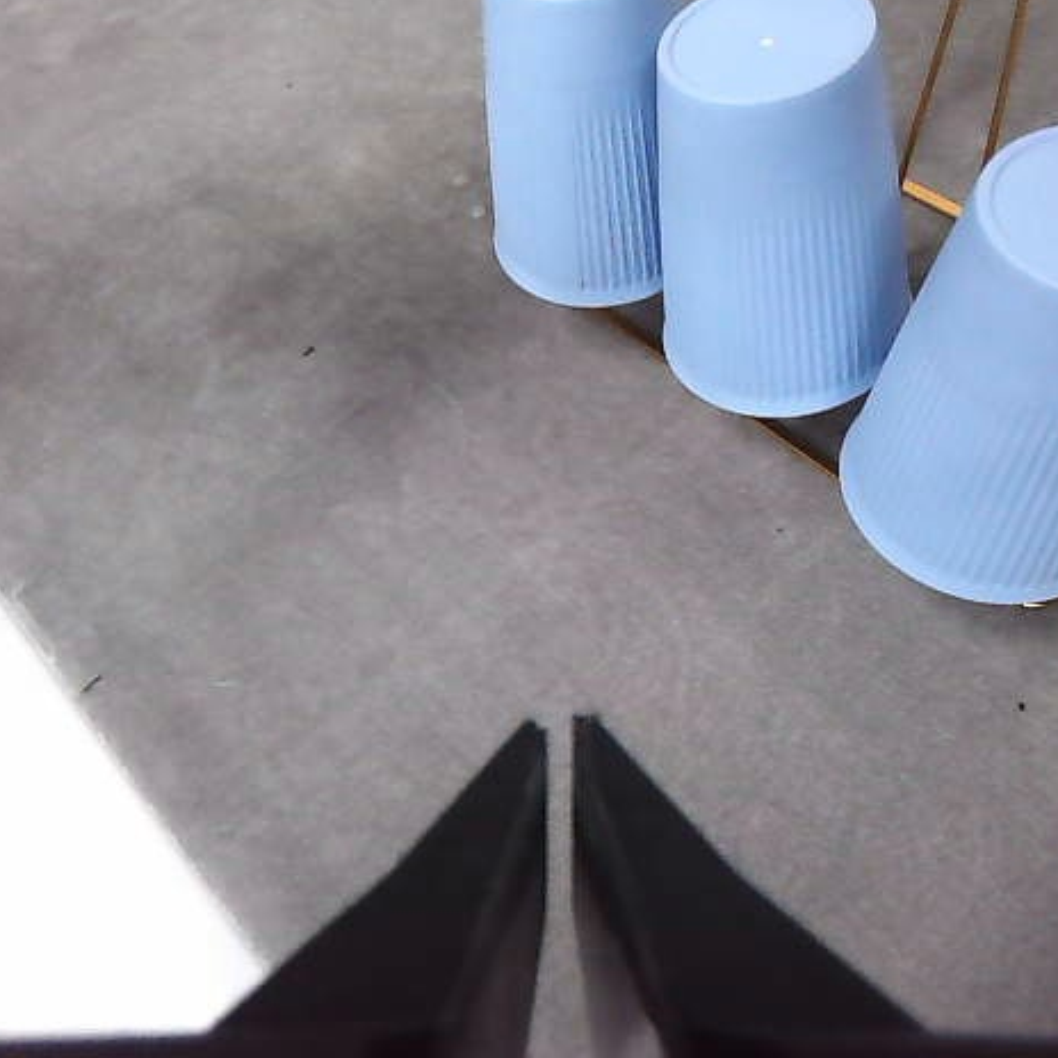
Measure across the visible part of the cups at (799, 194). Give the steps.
Physical size ≈ 6.7 cm
Endpoints: (661, 200), (900, 191)
Size in pixels = sqrt((900 - 661)^2 + (200 - 191)^2) = 239 px
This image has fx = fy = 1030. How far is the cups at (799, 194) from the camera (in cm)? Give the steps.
Distance = focal length * physical size / size in pixels = 1030 * 6.7 / 239 = 28.9 cm
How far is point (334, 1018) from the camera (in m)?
0.068
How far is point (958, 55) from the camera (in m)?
0.462
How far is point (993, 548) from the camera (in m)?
0.264
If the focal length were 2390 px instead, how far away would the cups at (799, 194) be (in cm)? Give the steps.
Distance = focal length * physical size / size in pixels = 2390 * 6.7 / 239 = 67.0 cm
